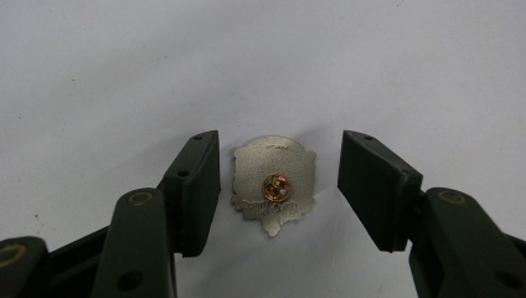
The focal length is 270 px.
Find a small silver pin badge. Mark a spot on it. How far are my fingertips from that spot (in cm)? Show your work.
Where the fingertips would meet: pixel (287, 164), depth ≈ 11.2 cm
Small silver pin badge: pixel (274, 184), depth ≈ 11.2 cm
Ahead = object depth − fingertip depth = 11.2 − 11.2 = 0.0 cm
Right of the fingertips ≈ -0.5 cm
Down from the fingertips ≈ 0.8 cm
Total distance = √(ahead² + right² + down²) = √(0.0² + (-0.5)² + 0.8²) = 0.9 cm
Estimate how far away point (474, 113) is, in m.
0.126
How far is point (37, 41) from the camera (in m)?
0.113
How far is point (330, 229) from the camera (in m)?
0.118
